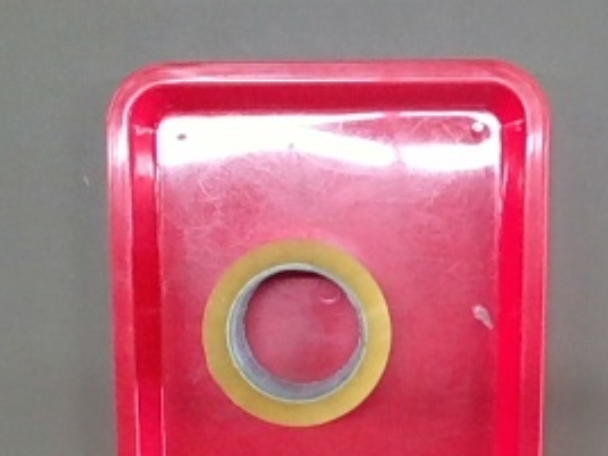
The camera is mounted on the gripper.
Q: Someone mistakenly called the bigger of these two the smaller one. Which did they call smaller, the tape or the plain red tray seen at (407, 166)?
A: The plain red tray.
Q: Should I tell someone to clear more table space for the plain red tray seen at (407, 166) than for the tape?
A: Yes.
